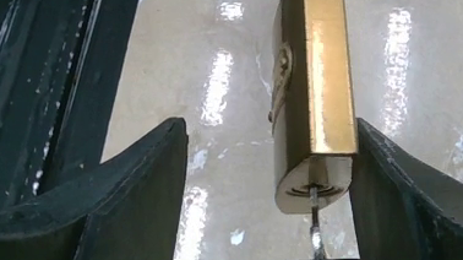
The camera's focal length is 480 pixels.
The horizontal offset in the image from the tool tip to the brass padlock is 1.0 cm to the right.
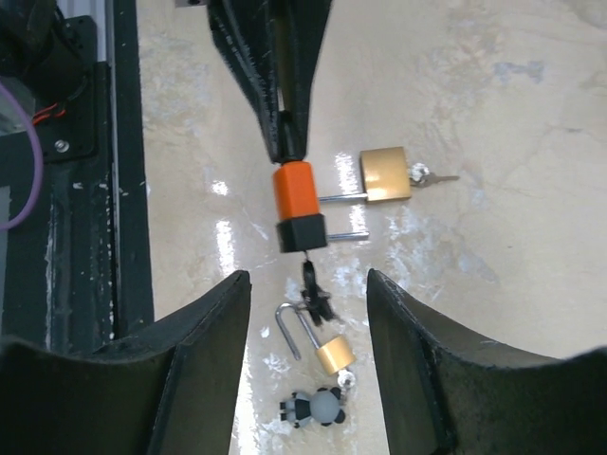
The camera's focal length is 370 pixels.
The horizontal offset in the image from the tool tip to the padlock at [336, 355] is 2.4 cm to the right.
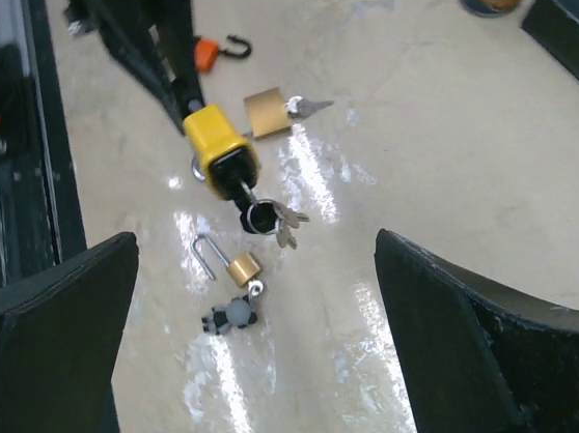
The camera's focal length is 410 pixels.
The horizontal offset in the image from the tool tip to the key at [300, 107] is 4.9 cm to the right.
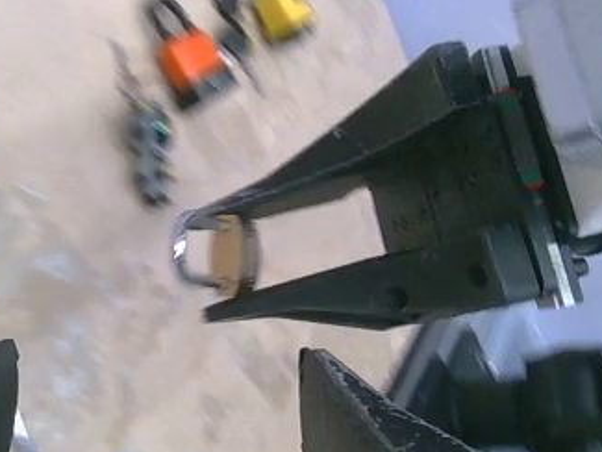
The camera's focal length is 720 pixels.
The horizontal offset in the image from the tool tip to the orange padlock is 1.1 cm to the right.
